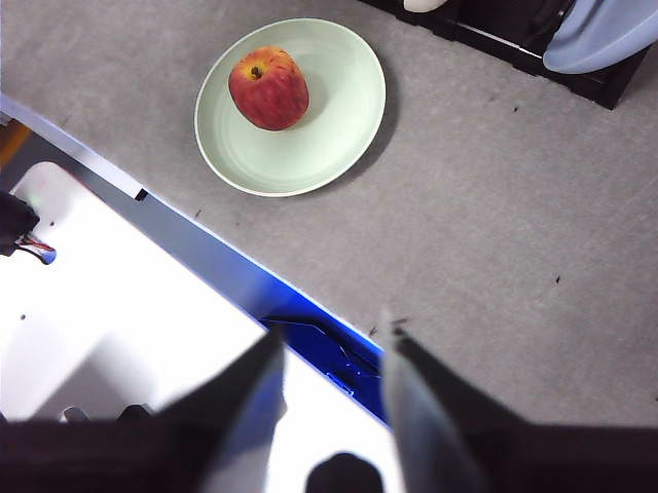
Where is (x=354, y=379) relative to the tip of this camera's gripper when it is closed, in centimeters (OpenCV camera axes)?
(0.4, 0.3, -3.3)

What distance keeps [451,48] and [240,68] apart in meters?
0.21

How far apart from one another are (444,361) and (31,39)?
64.2cm

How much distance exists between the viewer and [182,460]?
55mm

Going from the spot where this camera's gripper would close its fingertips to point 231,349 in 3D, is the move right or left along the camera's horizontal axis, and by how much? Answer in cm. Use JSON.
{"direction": "left", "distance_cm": 9.9}

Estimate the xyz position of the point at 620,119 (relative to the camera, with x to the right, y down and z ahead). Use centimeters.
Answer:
(25.4, -11.3, 41.8)

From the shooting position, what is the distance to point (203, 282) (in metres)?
0.46

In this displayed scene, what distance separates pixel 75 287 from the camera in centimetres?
48.5

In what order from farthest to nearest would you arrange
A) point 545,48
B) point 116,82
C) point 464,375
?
point 116,82 → point 545,48 → point 464,375

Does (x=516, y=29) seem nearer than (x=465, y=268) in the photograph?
No

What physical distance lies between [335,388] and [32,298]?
339 mm

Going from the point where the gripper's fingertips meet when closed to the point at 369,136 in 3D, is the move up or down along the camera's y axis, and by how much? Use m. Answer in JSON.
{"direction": "up", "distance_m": 0.131}

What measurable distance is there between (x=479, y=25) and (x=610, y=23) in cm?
12.3

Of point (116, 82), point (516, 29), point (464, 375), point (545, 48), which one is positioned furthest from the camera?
point (116, 82)

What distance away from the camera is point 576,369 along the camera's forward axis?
37.3 centimetres

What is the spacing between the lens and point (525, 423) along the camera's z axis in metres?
0.07

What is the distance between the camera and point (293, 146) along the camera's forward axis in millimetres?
477

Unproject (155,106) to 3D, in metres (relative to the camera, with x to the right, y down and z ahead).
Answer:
(-0.206, -0.158, 0.529)

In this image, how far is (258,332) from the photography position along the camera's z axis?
43.9 cm

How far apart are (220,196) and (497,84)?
0.975ft

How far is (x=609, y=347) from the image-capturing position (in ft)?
1.22

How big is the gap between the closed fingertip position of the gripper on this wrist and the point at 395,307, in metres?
0.29

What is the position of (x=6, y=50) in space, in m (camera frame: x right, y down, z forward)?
(-0.433, -0.255, 0.604)

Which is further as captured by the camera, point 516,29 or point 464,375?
point 516,29

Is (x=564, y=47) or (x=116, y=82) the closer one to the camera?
(x=564, y=47)

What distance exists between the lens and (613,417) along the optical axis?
35.9 cm

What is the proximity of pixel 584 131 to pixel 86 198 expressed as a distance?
0.51 meters
